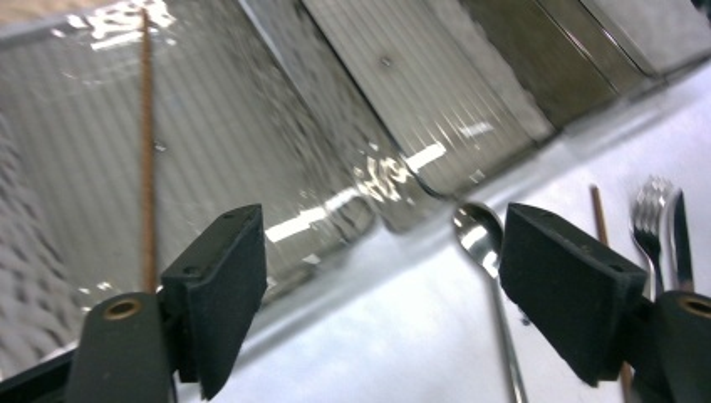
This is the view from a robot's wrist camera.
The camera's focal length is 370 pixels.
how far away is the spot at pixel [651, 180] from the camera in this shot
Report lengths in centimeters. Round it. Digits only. 31
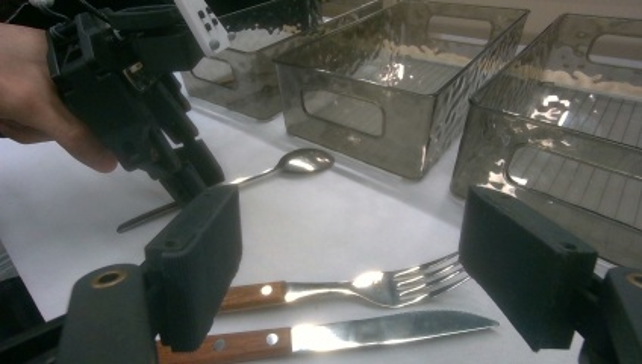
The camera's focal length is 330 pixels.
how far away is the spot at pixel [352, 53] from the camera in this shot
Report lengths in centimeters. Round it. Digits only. 40
